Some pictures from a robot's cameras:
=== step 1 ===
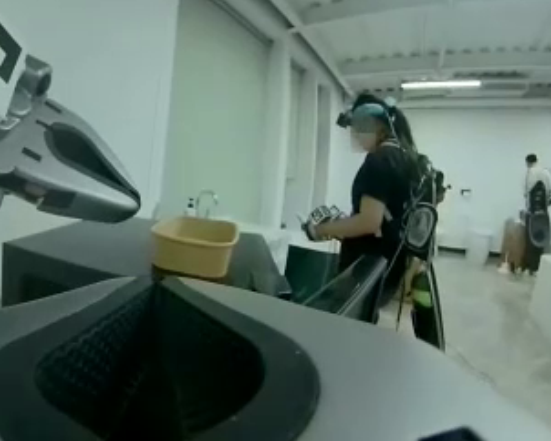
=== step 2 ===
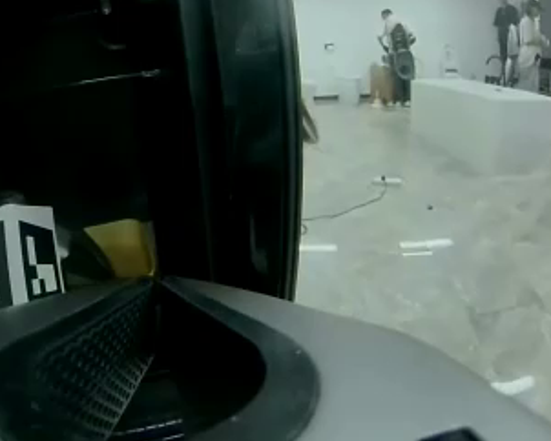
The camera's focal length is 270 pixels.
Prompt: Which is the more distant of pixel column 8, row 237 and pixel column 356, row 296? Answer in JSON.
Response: {"estimate": "pixel column 356, row 296"}

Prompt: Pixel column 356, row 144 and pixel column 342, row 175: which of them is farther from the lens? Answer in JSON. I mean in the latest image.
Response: {"estimate": "pixel column 356, row 144"}

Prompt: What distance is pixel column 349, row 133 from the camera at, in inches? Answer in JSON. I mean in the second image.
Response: {"estimate_in": 122.4}

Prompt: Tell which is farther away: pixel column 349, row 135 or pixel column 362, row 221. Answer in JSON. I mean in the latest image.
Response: {"estimate": "pixel column 349, row 135"}

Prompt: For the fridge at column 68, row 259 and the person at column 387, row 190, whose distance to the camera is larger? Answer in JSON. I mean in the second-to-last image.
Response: {"estimate": "person"}

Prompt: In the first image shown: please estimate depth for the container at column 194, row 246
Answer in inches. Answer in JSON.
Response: {"estimate_in": 12.8}

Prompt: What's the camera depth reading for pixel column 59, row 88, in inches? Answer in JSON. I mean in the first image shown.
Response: {"estimate_in": 29.4}

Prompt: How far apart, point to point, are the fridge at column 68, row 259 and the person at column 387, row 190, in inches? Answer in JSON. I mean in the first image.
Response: {"estimate_in": 46.1}

